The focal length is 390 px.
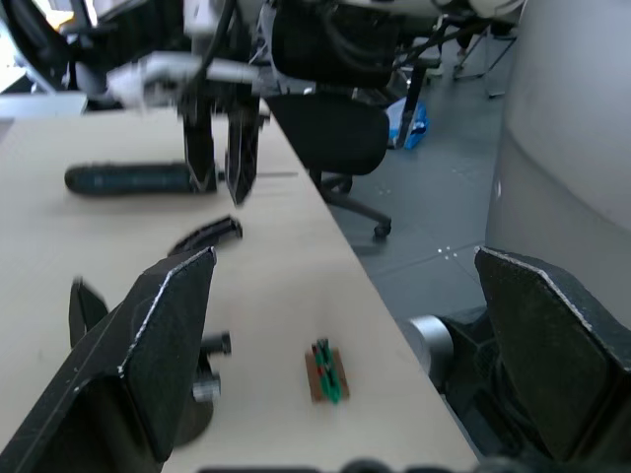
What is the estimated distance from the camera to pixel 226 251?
1.289 ft

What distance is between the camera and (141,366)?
2.40 inches

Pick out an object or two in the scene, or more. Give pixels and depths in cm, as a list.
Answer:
- electric screwdriver (127,177): 44.4 cm

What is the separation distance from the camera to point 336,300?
0.350 meters

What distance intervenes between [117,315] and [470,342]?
1.345 ft

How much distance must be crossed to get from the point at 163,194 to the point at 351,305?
0.874 feet

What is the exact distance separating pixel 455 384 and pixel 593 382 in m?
0.384

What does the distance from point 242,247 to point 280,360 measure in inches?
5.38

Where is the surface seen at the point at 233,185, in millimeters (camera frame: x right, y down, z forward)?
(-69, -42, 328)

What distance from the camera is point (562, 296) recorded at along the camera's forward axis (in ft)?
0.224

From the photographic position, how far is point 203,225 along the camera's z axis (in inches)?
15.74

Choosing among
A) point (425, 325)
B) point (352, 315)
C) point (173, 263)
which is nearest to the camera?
point (173, 263)

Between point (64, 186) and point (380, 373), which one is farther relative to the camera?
point (64, 186)

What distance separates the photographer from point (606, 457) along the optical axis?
0.060 metres

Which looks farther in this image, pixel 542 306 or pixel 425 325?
pixel 425 325

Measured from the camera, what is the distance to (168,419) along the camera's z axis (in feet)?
0.221

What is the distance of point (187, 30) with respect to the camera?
27.7cm

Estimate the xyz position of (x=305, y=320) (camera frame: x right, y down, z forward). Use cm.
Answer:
(-0.8, 7.3, 33.2)
